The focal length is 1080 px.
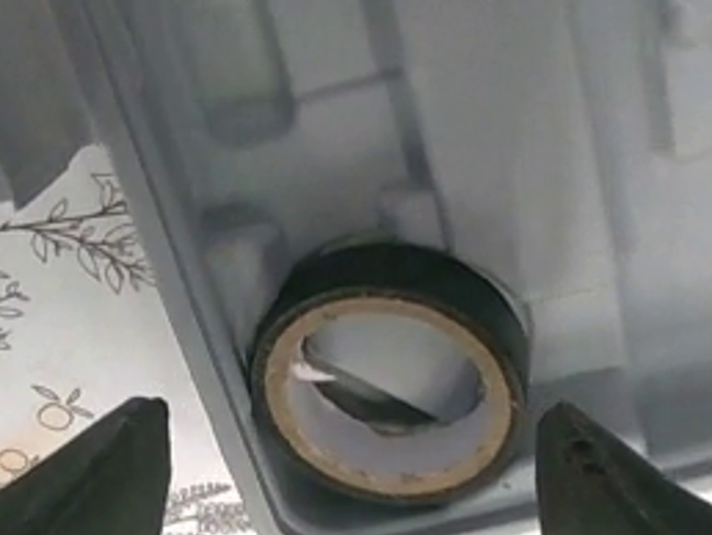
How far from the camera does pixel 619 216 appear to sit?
16.8 centimetres

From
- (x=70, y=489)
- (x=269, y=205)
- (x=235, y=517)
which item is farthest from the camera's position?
(x=235, y=517)

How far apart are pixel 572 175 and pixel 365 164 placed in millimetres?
30

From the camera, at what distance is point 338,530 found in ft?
0.577

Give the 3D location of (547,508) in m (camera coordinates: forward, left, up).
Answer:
(0.141, -0.026, -0.032)

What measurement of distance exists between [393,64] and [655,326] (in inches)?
2.58

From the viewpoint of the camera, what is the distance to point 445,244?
0.520 ft

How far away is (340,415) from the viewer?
6.96 inches

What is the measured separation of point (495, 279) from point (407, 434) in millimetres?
32

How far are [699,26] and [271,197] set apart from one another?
6.7 cm

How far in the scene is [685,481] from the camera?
0.172 metres

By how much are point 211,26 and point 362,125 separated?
0.084 ft

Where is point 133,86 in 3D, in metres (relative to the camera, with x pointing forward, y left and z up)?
(0.151, 0.031, 0.025)

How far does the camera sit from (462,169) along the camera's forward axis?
6.02 inches

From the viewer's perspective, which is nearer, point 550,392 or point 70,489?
point 70,489

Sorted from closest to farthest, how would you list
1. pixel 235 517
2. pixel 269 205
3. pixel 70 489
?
pixel 70 489
pixel 269 205
pixel 235 517

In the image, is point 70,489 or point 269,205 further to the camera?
point 269,205

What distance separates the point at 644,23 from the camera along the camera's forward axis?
0.154 meters

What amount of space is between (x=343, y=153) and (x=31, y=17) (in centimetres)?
4.7

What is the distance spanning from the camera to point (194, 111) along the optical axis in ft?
0.513

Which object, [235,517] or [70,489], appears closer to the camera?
[70,489]

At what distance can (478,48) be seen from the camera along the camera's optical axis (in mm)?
146

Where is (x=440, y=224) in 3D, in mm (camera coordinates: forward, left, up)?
(158, -12, 6)
